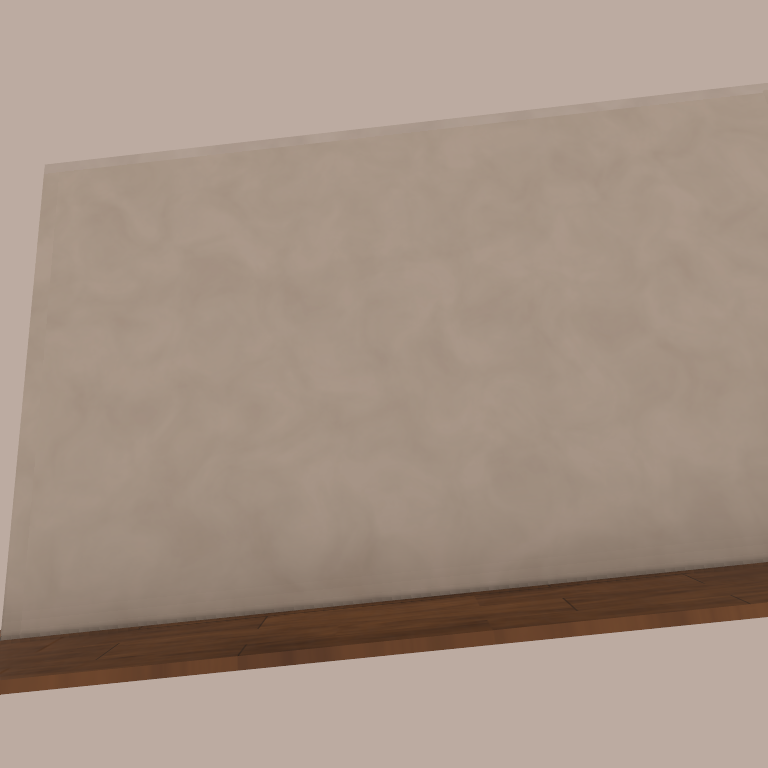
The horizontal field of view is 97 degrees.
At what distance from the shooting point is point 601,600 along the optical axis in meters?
1.454

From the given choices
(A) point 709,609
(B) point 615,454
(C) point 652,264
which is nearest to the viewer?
(A) point 709,609

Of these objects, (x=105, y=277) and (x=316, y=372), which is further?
(x=105, y=277)

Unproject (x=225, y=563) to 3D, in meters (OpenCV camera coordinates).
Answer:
(-0.803, 0.910, 1.715)

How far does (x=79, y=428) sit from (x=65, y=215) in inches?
53.35

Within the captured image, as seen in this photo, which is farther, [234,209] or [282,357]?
[234,209]

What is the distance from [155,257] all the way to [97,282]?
36.8 cm

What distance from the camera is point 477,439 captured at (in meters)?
1.794

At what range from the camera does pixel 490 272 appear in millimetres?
1964

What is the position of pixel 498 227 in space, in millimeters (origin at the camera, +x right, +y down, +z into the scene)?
(682, -932, 2015)

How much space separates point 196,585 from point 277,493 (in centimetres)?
58.8

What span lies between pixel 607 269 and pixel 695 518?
138.3 cm

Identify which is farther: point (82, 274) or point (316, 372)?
point (82, 274)

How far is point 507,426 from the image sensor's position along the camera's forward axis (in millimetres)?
1802

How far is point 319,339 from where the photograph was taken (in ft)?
6.293

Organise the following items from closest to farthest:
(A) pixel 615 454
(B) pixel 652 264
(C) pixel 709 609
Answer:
(C) pixel 709 609 < (A) pixel 615 454 < (B) pixel 652 264

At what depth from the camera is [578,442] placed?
1777mm

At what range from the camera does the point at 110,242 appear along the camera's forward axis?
2067 millimetres

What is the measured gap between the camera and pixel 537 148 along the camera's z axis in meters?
2.106

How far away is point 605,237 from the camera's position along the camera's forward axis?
1.985 meters

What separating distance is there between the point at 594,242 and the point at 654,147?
771 millimetres

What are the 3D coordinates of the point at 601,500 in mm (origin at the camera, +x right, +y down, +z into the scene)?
(1106, 593, 1722)

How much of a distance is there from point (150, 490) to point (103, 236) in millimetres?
1572
